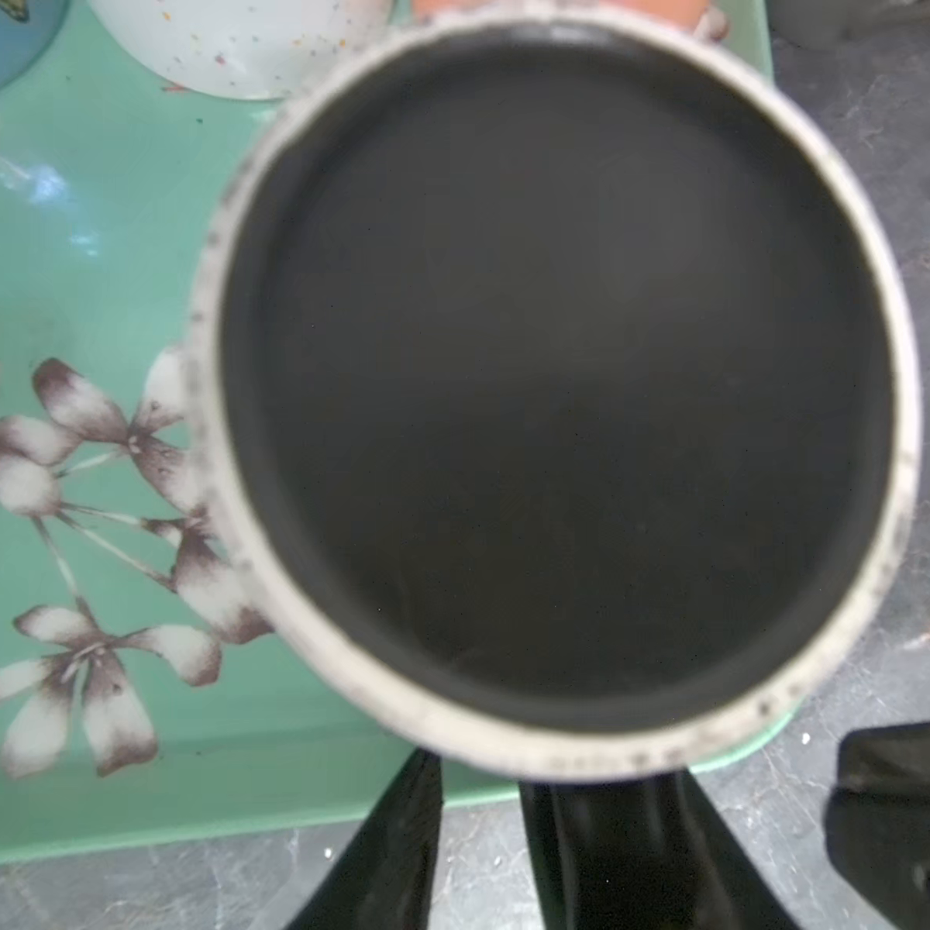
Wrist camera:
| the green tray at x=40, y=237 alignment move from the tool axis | Left 133 millimetres, up 78 millimetres. |
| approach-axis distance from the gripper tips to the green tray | 87 millimetres. |
